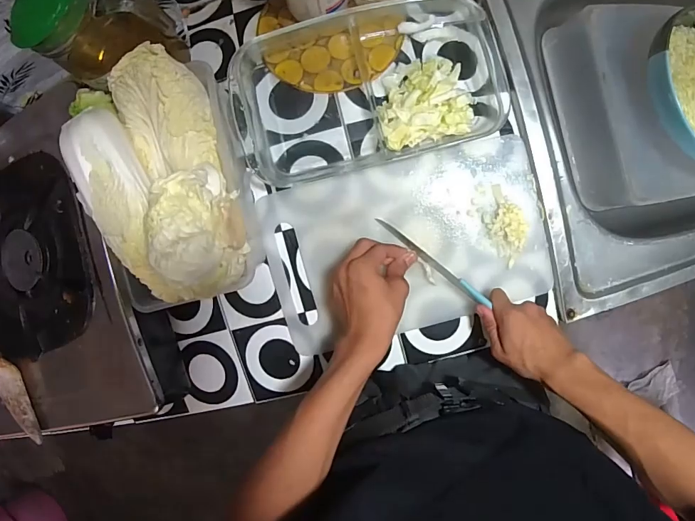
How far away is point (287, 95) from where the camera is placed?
1.611 ft

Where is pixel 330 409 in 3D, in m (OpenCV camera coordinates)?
(-0.018, 0.138, 0.393)

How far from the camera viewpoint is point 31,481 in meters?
1.443

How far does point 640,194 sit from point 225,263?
46.7 centimetres

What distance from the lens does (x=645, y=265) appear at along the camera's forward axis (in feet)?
1.572

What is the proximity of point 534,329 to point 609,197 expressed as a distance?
225mm

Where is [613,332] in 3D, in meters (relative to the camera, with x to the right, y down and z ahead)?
(0.906, 0.247, 1.292)

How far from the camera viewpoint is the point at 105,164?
1.126 ft

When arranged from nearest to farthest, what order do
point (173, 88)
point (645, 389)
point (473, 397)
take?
point (173, 88) < point (473, 397) < point (645, 389)

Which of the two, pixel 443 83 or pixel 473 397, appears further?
pixel 443 83

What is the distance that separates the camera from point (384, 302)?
1.436ft

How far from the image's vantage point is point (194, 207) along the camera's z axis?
0.354m

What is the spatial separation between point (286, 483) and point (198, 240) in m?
0.223

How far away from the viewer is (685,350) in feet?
4.244

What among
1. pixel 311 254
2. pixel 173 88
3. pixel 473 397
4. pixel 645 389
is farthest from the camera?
pixel 645 389

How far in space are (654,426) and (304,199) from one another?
17.42 inches

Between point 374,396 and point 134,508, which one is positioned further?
point 134,508

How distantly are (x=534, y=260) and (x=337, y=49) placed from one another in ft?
1.132

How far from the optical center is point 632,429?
0.319m

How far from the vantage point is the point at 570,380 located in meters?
0.392

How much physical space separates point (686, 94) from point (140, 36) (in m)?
0.594

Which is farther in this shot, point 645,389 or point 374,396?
point 645,389

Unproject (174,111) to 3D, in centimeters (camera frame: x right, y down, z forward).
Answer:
(-16.1, -13.5, 36.5)
